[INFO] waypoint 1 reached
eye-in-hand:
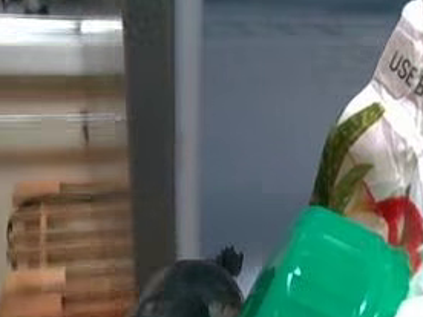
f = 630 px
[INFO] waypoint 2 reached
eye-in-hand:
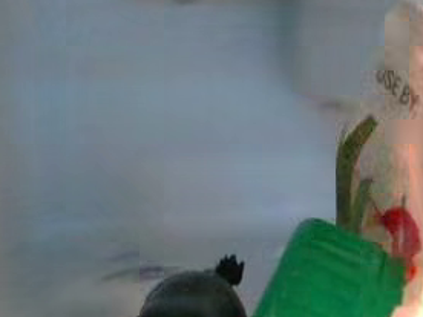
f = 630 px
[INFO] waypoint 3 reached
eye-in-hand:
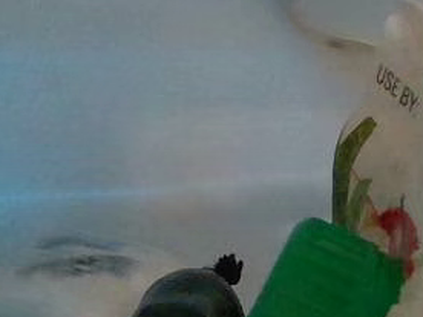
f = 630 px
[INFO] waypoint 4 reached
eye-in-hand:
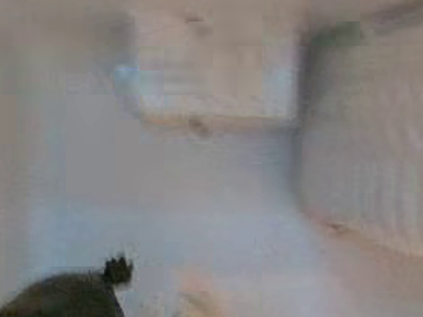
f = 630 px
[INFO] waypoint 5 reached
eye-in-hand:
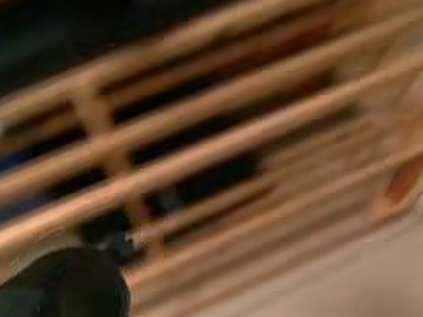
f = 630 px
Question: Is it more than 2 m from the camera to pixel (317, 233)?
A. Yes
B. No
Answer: B

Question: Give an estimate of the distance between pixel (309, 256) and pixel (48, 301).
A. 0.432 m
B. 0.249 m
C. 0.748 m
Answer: C

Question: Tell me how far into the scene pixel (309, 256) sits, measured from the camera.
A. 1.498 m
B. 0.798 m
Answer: B

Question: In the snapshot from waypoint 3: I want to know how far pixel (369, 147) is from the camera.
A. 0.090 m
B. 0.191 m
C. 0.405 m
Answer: A

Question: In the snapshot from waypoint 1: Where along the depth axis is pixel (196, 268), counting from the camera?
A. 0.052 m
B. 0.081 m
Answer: B

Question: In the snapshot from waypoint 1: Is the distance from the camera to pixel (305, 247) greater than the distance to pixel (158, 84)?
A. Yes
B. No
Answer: B

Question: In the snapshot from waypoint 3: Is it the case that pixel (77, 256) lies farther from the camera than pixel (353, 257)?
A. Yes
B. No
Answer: A

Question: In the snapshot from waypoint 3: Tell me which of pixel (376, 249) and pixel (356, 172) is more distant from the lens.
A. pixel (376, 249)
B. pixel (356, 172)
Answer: B

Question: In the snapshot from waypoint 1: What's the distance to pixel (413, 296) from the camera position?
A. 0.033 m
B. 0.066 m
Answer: B

